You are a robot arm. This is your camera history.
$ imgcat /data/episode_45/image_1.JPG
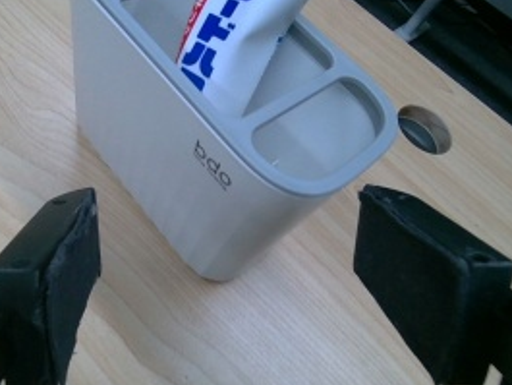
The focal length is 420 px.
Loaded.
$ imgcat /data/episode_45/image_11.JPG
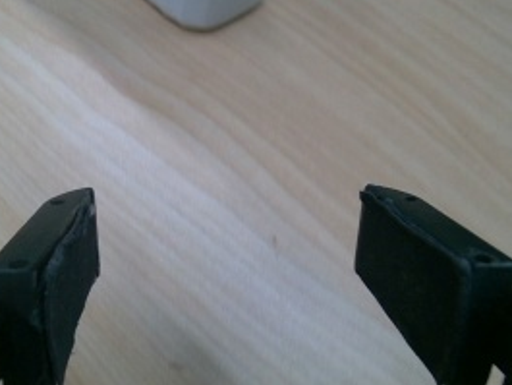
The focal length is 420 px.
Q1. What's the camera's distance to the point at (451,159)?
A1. 0.232 m

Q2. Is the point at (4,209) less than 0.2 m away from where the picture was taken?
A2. yes

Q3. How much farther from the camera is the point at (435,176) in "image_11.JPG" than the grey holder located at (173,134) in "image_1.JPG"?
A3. 0.056 m

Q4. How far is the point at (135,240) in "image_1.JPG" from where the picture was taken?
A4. 0.230 m

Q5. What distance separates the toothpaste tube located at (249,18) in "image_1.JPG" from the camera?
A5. 0.162 m

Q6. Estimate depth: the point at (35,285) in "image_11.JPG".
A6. 0.061 m

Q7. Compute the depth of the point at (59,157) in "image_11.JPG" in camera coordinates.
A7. 0.162 m

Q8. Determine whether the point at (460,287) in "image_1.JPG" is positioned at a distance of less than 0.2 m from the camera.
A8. yes

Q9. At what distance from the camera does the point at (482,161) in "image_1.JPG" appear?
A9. 0.371 m

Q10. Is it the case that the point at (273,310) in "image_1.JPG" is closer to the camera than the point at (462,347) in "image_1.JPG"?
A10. no

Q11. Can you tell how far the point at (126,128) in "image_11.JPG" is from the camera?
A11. 0.178 m

